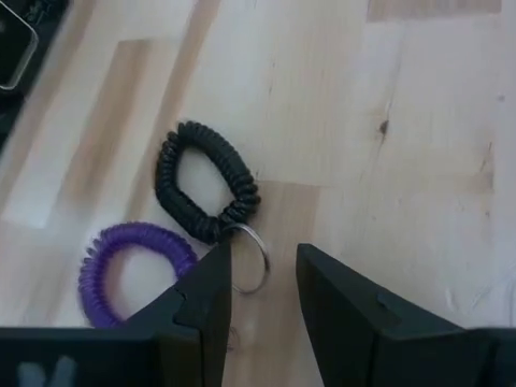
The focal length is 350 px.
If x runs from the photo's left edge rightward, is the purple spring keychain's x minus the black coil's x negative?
yes
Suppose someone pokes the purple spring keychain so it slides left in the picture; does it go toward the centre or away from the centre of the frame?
away from the centre
